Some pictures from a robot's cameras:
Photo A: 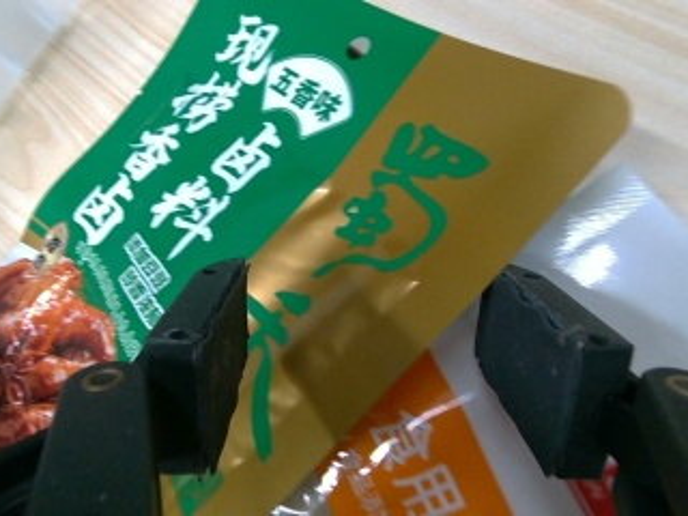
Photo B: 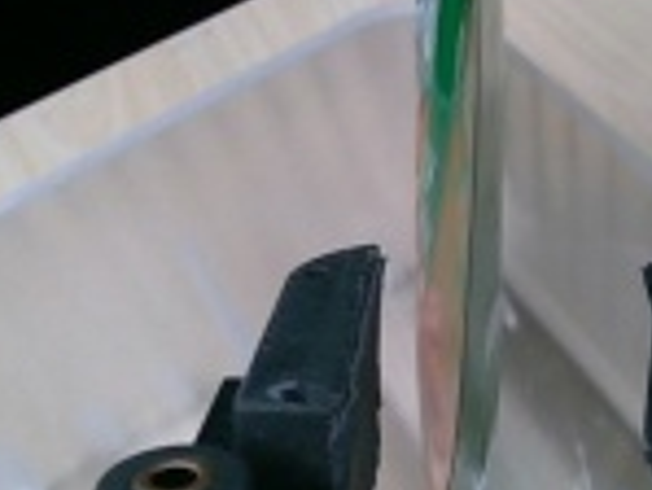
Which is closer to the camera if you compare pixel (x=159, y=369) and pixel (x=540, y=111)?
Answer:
I'd say pixel (x=540, y=111).
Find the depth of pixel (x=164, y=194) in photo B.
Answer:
Pixel (x=164, y=194) in photo B sits about 25.6 cm away.
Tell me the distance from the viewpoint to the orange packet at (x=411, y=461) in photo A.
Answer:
I'd estimate 10.2 cm.
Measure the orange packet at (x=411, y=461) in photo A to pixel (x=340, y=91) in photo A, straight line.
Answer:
About 10.2 cm, straight-line.
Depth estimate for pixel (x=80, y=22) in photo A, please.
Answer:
It's 20.1 cm away.
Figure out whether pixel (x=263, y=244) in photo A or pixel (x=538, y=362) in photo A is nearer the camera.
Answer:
Looks like pixel (x=538, y=362) in photo A.
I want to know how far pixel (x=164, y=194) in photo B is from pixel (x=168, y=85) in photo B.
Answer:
Roughly 16.4 cm.
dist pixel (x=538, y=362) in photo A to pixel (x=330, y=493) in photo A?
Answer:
I get 5.6 cm.
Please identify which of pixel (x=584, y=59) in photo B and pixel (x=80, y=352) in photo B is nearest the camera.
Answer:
Pixel (x=80, y=352) in photo B sits closer.
